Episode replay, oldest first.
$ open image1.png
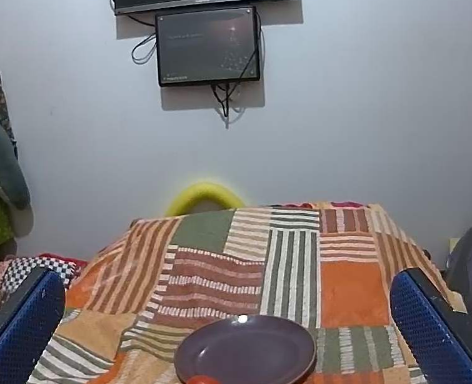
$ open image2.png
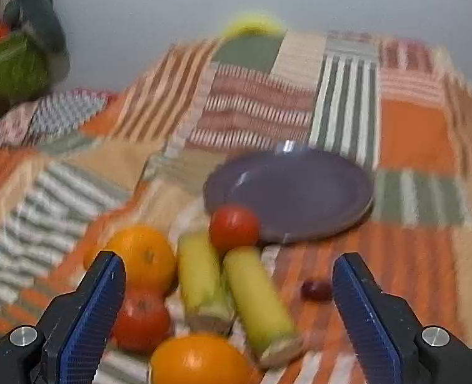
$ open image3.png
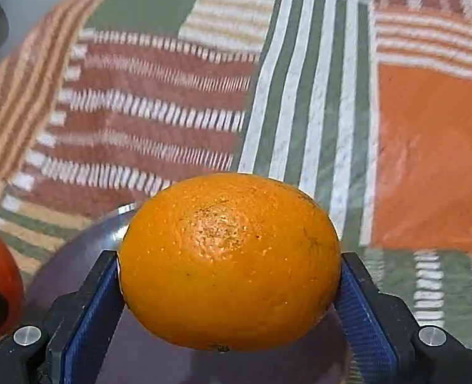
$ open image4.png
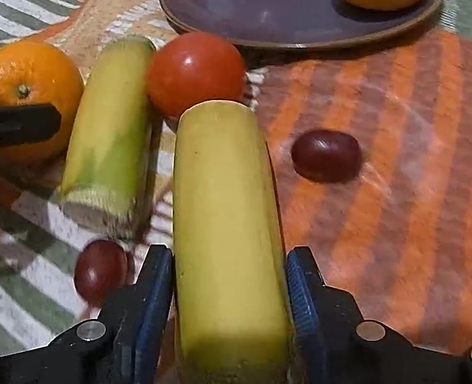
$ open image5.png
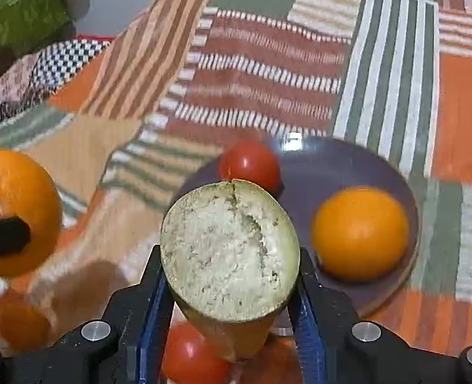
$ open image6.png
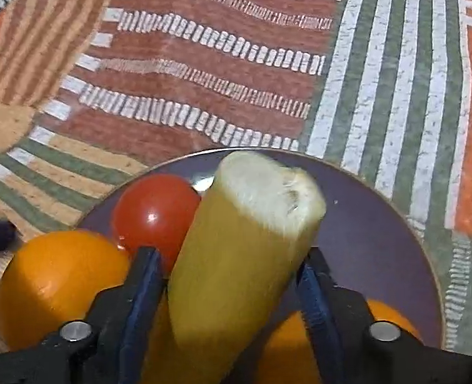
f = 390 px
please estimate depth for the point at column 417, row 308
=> ~0.15 metres
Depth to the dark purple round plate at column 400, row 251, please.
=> ~0.17 metres
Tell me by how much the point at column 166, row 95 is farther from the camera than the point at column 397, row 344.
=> ~0.18 metres
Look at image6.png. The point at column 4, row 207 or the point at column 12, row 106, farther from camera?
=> the point at column 12, row 106
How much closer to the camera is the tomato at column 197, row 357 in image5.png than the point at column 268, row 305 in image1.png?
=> 0.44 metres
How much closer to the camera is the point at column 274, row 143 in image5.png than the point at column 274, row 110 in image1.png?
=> 1.14 metres
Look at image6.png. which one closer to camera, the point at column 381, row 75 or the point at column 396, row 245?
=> the point at column 396, row 245
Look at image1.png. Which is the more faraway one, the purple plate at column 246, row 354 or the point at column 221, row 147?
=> the point at column 221, row 147
